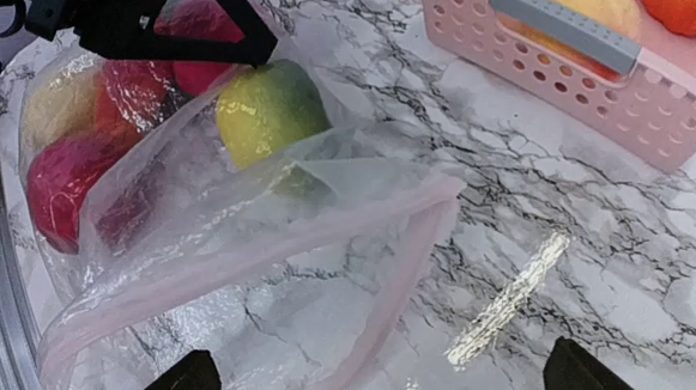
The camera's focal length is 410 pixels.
Prompt: If the red fruit seen at (65, 171) were pushed directly away from the centre of the photo, which way would it move in the image, right or left?
Response: left

Prompt: If the camera swivels sideways, in which direction, left or right, is the pink basket seen at (683, 91) lost before it is ever centred?
Response: left

Prompt: If a laser pointer's dot moved from the yellow-green fruit seen at (270, 109) to the red fruit seen at (65, 171) on a screen displaying this picture, would it travel left or right?
Response: left

Prompt: If this image were projected onto a see-through screen, is the pink basket seen at (683, 91) on the left or right for viewers behind the screen?
Response: left

